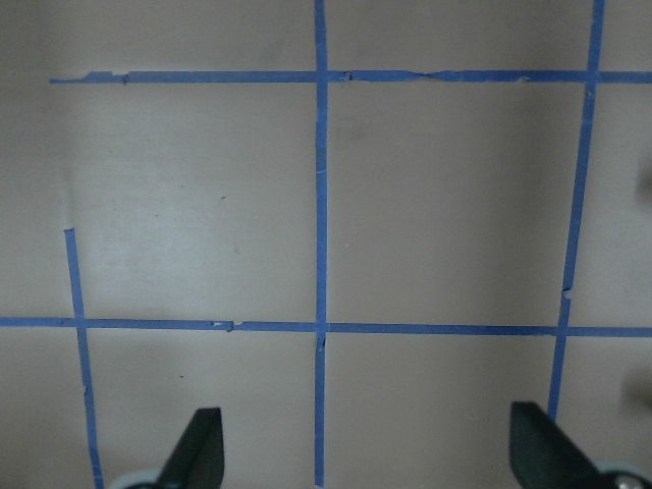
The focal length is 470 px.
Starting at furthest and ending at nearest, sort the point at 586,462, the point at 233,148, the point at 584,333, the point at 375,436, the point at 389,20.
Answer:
the point at 375,436, the point at 584,333, the point at 233,148, the point at 389,20, the point at 586,462

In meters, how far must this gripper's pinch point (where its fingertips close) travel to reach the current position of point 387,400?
0.361

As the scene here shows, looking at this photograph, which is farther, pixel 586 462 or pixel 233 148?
pixel 233 148

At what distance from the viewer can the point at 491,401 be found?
0.498 m

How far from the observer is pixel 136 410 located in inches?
20.20

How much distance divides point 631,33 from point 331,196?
295 mm

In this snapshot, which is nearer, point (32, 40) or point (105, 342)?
point (32, 40)

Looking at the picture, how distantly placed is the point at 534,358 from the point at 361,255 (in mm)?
209

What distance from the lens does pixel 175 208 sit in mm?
458

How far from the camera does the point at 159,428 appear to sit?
518 mm

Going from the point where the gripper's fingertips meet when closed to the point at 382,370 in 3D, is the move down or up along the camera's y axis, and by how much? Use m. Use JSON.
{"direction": "down", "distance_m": 0.072}

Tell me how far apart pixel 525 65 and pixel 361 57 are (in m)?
0.144

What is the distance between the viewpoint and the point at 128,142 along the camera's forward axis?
444 millimetres

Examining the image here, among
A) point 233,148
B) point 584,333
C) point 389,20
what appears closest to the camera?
point 389,20

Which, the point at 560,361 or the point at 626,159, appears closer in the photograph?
the point at 626,159

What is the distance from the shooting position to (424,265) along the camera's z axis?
18.24 inches

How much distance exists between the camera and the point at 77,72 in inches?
16.91

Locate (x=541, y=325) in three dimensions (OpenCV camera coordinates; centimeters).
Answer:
(21.5, 8.0, 47.5)

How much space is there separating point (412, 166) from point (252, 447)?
0.347m

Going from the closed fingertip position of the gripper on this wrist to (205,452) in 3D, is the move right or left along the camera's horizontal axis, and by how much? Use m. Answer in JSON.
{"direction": "left", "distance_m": 0.045}

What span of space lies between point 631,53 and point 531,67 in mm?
86

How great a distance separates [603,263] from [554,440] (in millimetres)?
398

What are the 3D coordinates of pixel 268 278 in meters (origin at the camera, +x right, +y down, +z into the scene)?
(-0.059, 0.033, 0.472)

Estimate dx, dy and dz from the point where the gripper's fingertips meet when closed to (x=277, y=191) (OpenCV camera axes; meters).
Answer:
(-0.059, -0.110, 0.290)

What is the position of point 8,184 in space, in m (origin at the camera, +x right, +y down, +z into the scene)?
(-0.309, -0.059, 0.457)

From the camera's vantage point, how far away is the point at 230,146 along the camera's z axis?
44.1cm

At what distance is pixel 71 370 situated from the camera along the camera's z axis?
0.504 m
